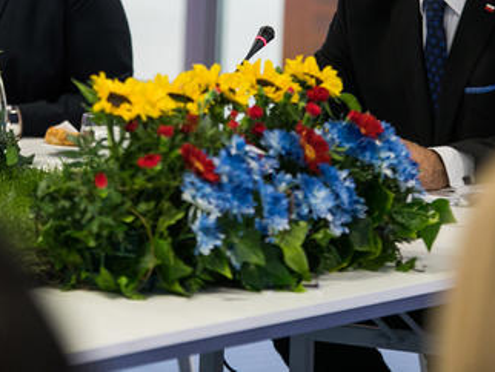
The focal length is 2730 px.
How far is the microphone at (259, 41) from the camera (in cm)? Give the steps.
Edges: (267, 25), (249, 60)
Physical size parallel to the image plane ~ 7.7 cm
Apparent size = sqrt((267 - 249)**2 + (60 - 25)**2) = 39 px
Depth = focal length * physical size / apparent size = 2730 * 7.7 / 39 = 539.0 cm
